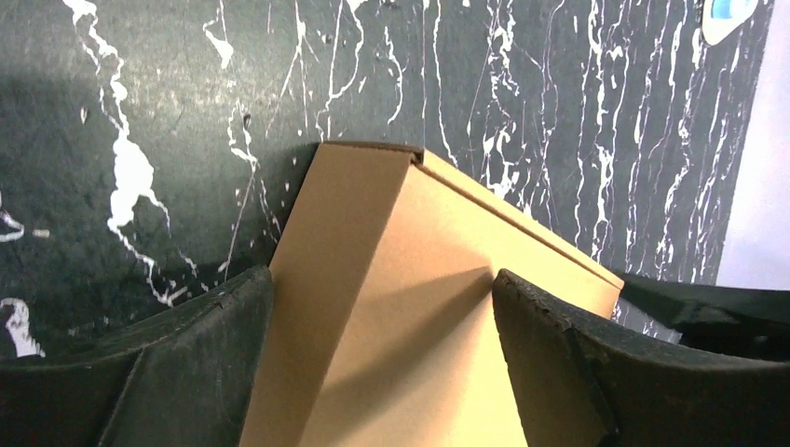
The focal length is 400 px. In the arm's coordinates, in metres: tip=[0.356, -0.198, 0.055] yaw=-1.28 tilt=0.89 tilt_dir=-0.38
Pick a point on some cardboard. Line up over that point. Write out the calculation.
Cardboard: at (382, 372)
Going straight down, the gripper lands at: (381, 275)
Gap right in the picture ≈ -0.015 m
Gap up in the picture ≈ -0.024 m
Picture right, in the arm's axes = (cos(yaw), sin(yaw)) = (cos(-1.28), sin(-1.28)) = (0.287, -0.958)
Picture up, in the arm's axes = (-sin(yaw), cos(yaw)) = (0.958, 0.287)
Move = gap right · picture right + gap up · picture up = -0.015 · (0.287, -0.958) + (-0.024) · (0.958, 0.287) = (-0.027, 0.007) m
Goal = tip + move = (0.356, -0.198) + (-0.027, 0.007) = (0.329, -0.191) m
Length of the move = √((-0.027)² + 0.007²) = 0.028 m
Lined up before the move (within 0.02 m)? 0.028 ≥ 0.02, so no
